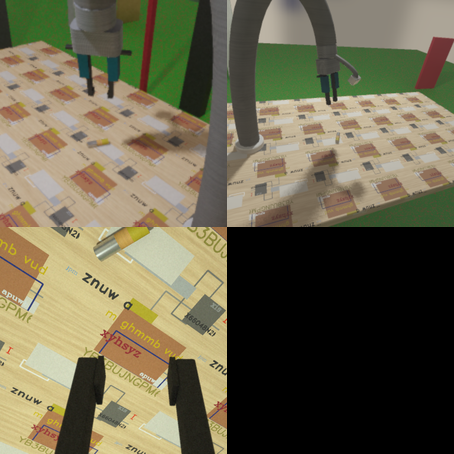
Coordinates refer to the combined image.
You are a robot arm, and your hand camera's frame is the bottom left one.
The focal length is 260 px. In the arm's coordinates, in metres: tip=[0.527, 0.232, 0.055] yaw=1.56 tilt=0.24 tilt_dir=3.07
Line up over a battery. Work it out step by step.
Battery: at (119, 241)
Spot straight below the gripper: (135, 277)
Error right in the picture ≈ -0.014 m
Error up in the picture ≈ 0.035 m
Picture right, in the arm's axes = (cos(yaw), sin(yaw)) = (cos(1.56), sin(1.56)) = (0.011, 1.000)
Picture up, in the arm's axes = (-sin(yaw), cos(yaw)) = (-1.000, 0.011)
Move = error right × picture right + error up × picture up = -0.014 × (0.011, 1.000) + 0.035 × (-1.000, 0.011) = (-0.035, -0.014) m
Target = tip + move = (0.527, 0.232) + (-0.035, -0.014) = (0.492, 0.218) m
Distance to move = √((-0.035)² + (-0.014)²) = 0.038 m
Already lined up (within 0.02 m)? 0.038 ≥ 0.02, so no
